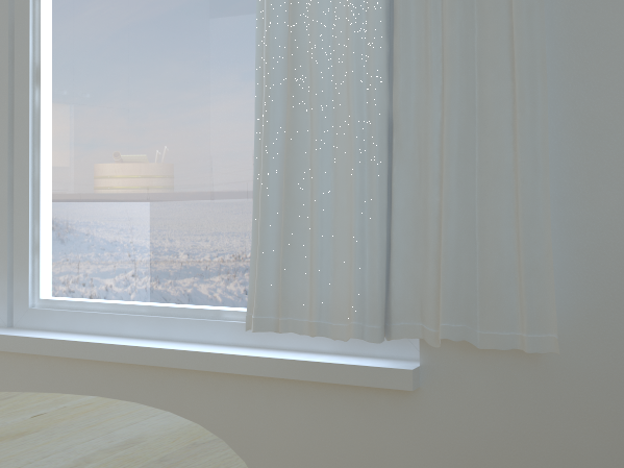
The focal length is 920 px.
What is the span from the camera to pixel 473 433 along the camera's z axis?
7.17ft

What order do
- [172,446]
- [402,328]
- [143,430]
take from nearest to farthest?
[172,446], [143,430], [402,328]

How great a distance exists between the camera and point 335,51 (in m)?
2.18

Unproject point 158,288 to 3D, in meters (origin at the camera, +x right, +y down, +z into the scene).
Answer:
(-0.44, 0.15, 2.68)

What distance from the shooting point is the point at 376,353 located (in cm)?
235

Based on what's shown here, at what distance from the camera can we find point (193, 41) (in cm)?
258

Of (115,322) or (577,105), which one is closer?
(577,105)

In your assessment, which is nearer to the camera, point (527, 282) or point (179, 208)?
point (527, 282)

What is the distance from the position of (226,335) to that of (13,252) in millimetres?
827

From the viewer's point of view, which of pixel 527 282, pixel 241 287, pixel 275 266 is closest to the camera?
pixel 527 282

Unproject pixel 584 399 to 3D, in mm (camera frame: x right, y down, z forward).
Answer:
(596, 359, 2066)

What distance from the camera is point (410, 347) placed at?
7.56 feet

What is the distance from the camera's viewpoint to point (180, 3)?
2598 millimetres

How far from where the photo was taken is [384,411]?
7.48 feet

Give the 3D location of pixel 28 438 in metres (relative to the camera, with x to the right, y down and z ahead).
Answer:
(-0.28, 0.20, 0.94)

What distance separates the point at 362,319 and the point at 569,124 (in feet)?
2.10

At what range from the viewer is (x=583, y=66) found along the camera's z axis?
6.63ft

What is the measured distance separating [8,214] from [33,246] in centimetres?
14

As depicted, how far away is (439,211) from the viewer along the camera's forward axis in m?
2.09

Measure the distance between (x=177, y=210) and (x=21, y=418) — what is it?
1.64 metres

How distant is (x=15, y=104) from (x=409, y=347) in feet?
4.79

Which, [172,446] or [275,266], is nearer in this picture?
[172,446]

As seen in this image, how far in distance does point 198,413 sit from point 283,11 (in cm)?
109
